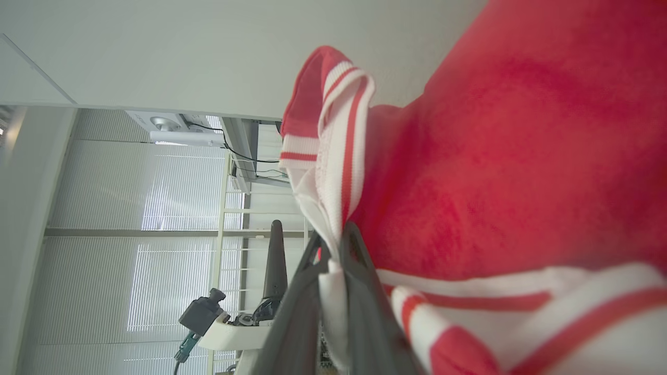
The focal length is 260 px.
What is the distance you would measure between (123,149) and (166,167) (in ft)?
1.11

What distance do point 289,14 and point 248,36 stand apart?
13.6cm

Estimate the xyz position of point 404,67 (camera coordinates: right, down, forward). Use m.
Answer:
(0.219, -0.368, 0.794)

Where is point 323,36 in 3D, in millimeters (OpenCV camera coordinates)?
(-25, -410, 699)

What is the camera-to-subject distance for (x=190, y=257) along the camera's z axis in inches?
85.45

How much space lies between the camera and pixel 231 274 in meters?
2.12

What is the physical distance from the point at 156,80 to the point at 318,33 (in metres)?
0.53

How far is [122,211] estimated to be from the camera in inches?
82.36

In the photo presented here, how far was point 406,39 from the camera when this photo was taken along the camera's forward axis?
70.2cm

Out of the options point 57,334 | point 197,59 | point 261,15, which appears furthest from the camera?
point 57,334

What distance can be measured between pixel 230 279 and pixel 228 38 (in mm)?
1888

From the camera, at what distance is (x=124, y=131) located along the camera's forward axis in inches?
72.84

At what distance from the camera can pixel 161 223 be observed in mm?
2211

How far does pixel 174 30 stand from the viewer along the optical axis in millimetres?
672

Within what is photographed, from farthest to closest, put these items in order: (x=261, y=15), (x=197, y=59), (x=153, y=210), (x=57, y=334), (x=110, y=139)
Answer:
(x=153, y=210), (x=110, y=139), (x=57, y=334), (x=197, y=59), (x=261, y=15)

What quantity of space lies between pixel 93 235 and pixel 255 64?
222.2 cm

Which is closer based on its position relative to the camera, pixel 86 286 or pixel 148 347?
pixel 148 347

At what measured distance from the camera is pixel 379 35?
694 mm

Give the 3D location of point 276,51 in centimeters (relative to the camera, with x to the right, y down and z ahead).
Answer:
(-16.3, -39.2, 74.4)

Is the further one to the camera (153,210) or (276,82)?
(153,210)

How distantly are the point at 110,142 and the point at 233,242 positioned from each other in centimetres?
122.3

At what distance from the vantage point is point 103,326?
6.313 feet

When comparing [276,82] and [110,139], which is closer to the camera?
[276,82]
